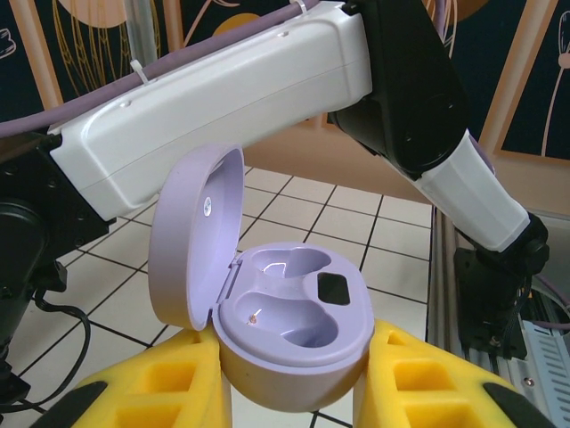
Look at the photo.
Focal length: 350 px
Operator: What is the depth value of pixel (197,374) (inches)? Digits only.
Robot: 2.6
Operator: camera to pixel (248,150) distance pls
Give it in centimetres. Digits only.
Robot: 87.4
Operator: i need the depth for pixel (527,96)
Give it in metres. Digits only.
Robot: 0.623
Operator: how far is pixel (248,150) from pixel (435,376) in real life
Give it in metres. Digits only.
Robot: 0.837
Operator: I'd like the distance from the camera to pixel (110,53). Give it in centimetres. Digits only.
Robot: 76.1
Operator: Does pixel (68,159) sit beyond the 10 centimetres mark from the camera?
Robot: yes
